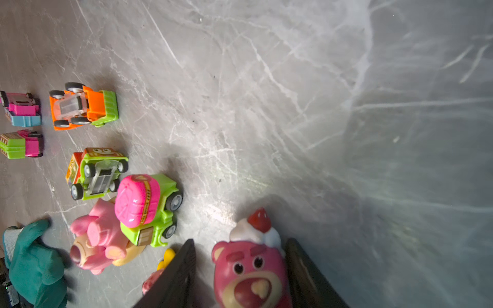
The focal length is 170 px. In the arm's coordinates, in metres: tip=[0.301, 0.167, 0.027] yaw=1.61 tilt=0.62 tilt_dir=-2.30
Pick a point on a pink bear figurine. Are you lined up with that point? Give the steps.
Pink bear figurine: at (249, 272)
Where the gripper would land if it went straight down: (238, 247)
Offset right in the image ≈ 0.011 m
Offset up in the image ≈ -0.001 m
Image right, in the arm's axes = (cos(yaw), sin(yaw)) = (cos(1.61), sin(1.61)) = (-0.039, 0.999)
Image up, in the arm's axes = (-sin(yaw), cos(yaw)) = (-0.999, -0.039)
Move = offset right × image right + offset up × image up = 0.011 × (-0.039, 0.999) + (-0.001) × (-0.999, -0.039) = (0.001, 0.011) m
New position = tip + move = (0.301, 0.167) + (0.001, 0.011) = (0.302, 0.178) m
Length of the move = √(0.001² + 0.011²) = 0.011 m
Lined up (within 0.02 m)? 0.011 < 0.02, so yes
